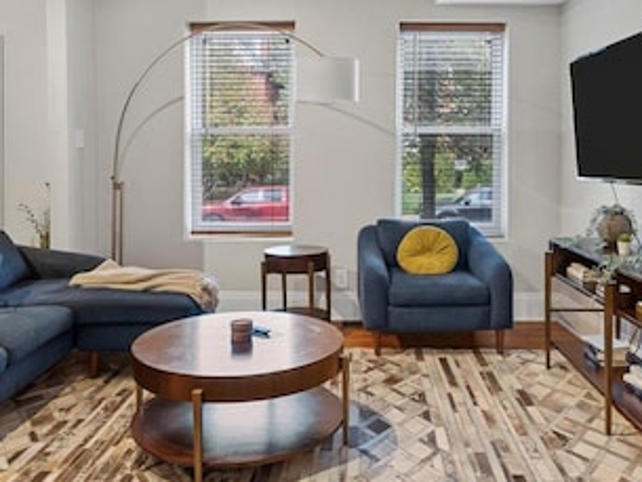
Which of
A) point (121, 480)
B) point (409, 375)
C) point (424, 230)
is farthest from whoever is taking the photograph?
point (424, 230)

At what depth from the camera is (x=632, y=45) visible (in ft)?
8.52

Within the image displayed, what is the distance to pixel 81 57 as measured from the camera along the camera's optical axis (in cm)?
423

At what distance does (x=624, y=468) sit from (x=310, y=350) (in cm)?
134

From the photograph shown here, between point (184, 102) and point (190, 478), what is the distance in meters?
2.88

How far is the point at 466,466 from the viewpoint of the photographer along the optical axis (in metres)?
2.54

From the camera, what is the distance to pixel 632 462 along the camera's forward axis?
2.57 m

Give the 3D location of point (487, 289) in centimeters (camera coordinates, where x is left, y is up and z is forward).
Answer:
(-103, -28, 373)

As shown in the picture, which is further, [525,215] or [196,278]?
[525,215]

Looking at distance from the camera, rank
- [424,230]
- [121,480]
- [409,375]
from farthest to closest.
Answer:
1. [424,230]
2. [409,375]
3. [121,480]

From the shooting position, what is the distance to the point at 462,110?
4.53 m

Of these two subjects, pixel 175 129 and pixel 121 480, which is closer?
pixel 121 480

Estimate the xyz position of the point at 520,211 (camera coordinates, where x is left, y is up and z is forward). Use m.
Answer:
(-1.53, 0.24, 4.54)

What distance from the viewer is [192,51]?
450 cm

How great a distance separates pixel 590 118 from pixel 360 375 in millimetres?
1923

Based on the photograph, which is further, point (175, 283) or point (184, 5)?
point (184, 5)

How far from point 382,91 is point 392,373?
208 centimetres

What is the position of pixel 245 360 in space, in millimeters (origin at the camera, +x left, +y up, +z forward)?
(301, -464, 2505)

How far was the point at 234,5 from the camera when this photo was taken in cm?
437

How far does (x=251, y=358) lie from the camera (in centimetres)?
253

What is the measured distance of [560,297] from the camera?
441 cm

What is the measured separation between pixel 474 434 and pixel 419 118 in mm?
2504

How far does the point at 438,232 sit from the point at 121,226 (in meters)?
2.37
